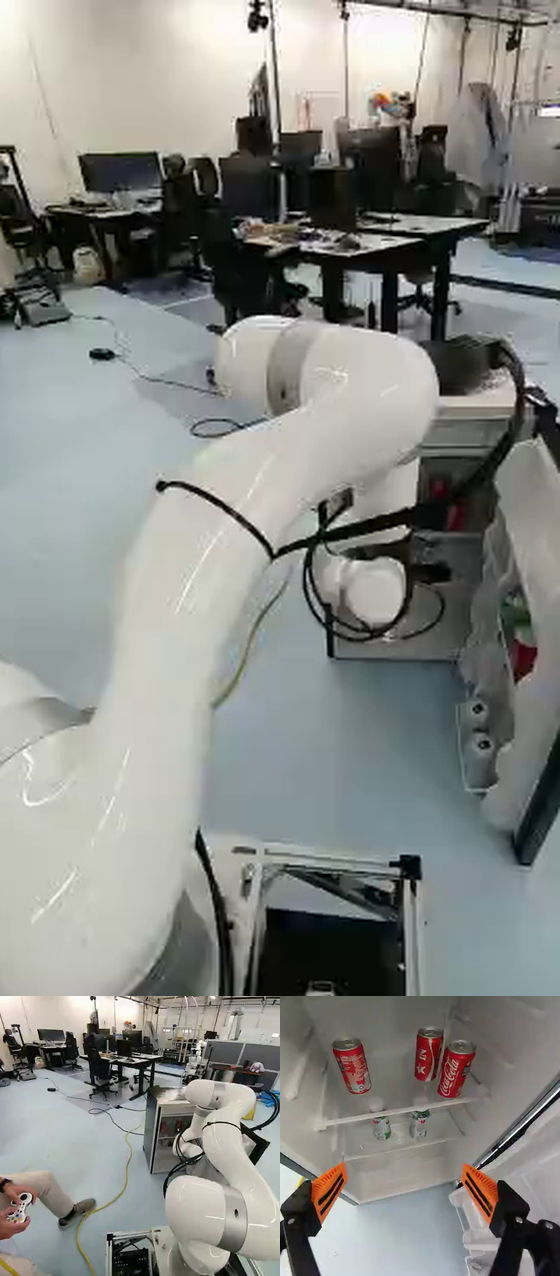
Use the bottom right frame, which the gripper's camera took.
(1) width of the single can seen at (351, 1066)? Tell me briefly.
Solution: Somewhere near 5.6 centimetres.
